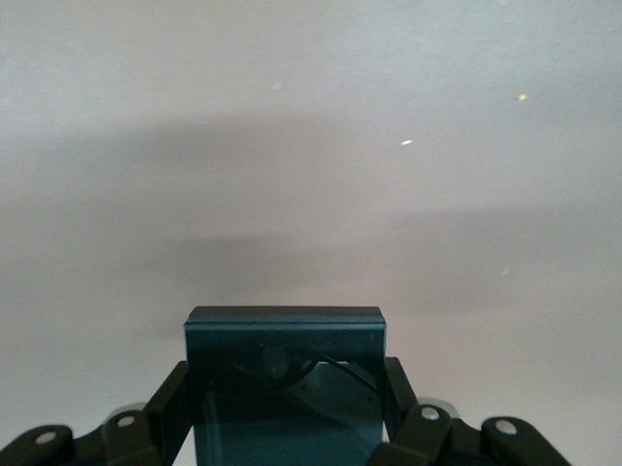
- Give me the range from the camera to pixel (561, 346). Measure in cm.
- Pixel (561, 346) sits about 32.9 cm away.
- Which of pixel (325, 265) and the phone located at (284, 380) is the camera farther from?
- Pixel (325, 265) is further.
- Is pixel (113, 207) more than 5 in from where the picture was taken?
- yes
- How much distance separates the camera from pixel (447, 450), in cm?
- Around 9.7 cm.
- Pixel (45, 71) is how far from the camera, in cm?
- The depth is 24.7 cm.
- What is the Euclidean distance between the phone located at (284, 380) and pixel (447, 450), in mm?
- Just about 57 mm.
